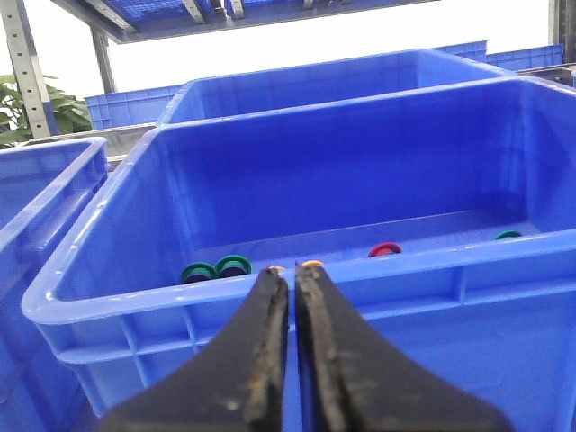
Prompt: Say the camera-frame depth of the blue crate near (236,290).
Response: About 20.7 centimetres.

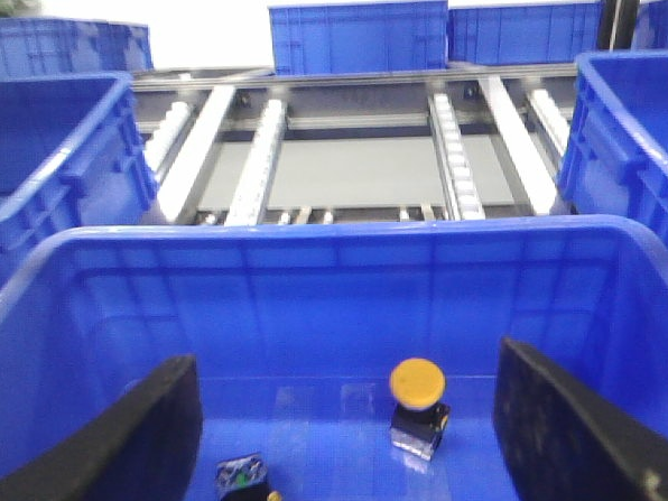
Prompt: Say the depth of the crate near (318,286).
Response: About 42.2 centimetres.

